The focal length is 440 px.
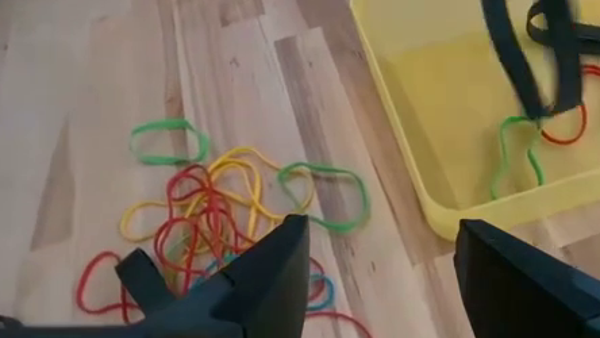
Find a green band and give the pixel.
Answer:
(516, 154)

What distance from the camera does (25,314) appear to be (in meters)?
0.31

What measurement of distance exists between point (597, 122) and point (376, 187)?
0.524 feet

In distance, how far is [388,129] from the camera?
0.32 meters

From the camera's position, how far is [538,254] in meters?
0.08

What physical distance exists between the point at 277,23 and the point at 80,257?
24.8 centimetres

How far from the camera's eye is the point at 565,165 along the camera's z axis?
10.64 inches

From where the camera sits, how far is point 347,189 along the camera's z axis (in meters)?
0.30

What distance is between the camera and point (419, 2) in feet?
1.04

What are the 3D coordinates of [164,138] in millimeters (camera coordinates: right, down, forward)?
(-108, -25, 363)

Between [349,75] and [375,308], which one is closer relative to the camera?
[375,308]

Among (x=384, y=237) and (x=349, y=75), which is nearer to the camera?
(x=384, y=237)

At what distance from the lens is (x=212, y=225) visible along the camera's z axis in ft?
1.02

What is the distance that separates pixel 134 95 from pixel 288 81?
0.14 m

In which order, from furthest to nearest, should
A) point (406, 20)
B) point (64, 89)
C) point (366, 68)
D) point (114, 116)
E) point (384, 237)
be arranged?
1. point (64, 89)
2. point (114, 116)
3. point (366, 68)
4. point (406, 20)
5. point (384, 237)

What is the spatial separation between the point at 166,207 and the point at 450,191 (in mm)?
201

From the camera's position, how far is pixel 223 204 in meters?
0.32

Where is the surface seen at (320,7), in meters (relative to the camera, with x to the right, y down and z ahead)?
(0.020, -0.150, 0.400)
